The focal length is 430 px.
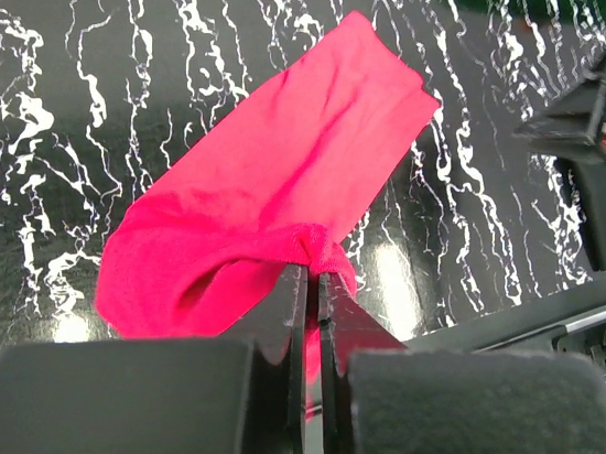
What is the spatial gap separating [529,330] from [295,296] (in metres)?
0.521

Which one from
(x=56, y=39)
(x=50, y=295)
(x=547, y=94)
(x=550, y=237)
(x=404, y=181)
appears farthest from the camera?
(x=547, y=94)

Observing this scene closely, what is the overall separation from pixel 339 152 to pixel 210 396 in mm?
449

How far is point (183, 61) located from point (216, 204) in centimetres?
15.8

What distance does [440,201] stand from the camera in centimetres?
51.5

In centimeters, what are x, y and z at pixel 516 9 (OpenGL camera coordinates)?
(31.6, 32.3, -61.2)

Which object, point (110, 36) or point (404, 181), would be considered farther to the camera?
point (404, 181)

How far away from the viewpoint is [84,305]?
15.24 inches

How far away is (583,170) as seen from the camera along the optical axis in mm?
576

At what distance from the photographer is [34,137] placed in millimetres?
398

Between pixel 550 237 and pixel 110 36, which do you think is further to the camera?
pixel 550 237

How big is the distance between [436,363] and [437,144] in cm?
53.2

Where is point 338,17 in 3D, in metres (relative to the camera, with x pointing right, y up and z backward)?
(0.044, 0.257, -0.517)

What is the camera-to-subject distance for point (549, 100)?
601 millimetres

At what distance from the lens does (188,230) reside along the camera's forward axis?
40.7 cm

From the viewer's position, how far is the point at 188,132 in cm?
44.0

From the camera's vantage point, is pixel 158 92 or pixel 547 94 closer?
pixel 158 92

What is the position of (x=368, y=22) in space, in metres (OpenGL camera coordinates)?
(0.082, 0.256, -0.528)

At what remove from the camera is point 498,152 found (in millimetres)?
556

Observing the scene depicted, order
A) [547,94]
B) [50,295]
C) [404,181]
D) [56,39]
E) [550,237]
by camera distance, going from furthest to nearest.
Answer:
1. [547,94]
2. [550,237]
3. [404,181]
4. [56,39]
5. [50,295]

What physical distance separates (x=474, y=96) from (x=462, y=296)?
10.51 inches

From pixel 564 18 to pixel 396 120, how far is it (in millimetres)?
382

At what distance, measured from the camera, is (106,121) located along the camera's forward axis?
0.418 m
